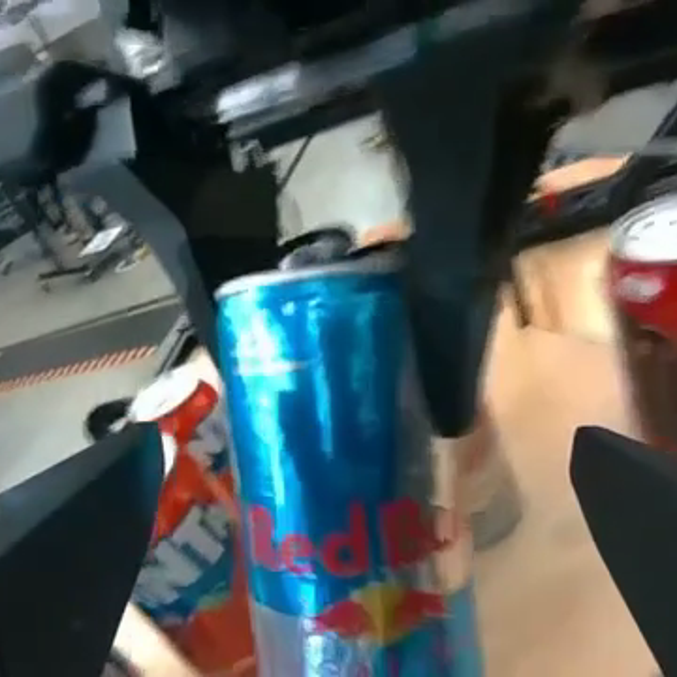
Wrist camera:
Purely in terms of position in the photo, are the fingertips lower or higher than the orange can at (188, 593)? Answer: Higher.
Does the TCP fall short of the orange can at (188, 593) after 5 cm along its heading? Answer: Yes.
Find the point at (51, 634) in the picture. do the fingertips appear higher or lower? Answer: Higher.
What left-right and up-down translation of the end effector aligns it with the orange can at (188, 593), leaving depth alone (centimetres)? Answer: Left: 6.5 cm and down: 13.9 cm.
